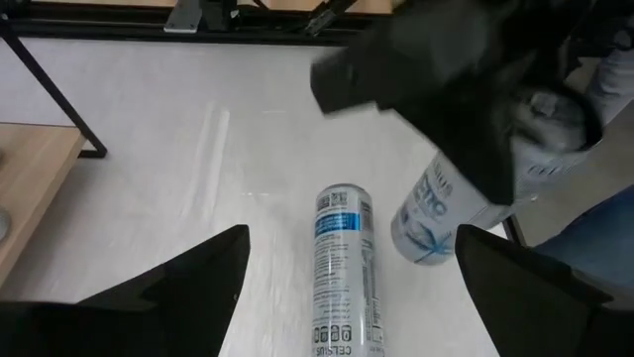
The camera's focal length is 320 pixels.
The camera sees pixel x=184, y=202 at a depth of 35.2 centimetres.
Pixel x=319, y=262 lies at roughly 27.5 centimetres from the camera.
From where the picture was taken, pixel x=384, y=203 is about 36.0 centimetres away.
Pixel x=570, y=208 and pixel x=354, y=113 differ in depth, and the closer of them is pixel x=354, y=113.
